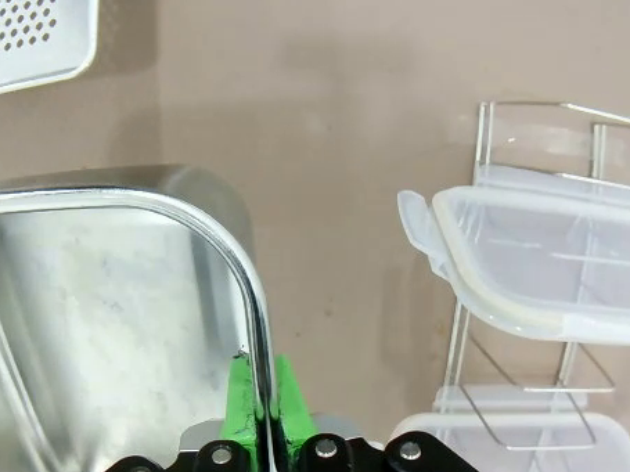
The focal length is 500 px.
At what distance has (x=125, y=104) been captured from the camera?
310 millimetres

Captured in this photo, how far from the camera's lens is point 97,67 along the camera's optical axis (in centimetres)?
30.4

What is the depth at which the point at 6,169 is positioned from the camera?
0.319 meters

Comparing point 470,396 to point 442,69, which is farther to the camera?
point 470,396

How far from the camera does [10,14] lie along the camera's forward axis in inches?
9.96

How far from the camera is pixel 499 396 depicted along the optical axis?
346 mm

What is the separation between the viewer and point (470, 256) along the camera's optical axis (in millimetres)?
207

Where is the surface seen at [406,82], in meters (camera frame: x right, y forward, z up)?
(0.058, 0.306, 0.097)

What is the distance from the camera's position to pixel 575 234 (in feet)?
1.061

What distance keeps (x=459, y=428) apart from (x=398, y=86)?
23.3cm

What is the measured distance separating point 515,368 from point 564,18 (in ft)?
0.826

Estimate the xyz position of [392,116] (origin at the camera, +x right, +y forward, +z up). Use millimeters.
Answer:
(49, 311, 75)

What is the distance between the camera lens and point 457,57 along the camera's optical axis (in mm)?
302

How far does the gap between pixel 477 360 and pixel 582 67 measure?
22.1 centimetres

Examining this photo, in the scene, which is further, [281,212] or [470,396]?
[470,396]

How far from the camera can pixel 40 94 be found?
1.008 ft

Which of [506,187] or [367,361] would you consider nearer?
[506,187]

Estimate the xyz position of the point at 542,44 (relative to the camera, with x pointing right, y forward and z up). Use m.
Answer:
(0.152, 0.298, 0.129)

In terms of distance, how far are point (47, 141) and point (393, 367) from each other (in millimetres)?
293

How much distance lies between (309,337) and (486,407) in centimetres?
14.4

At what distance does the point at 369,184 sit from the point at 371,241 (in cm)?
3.7
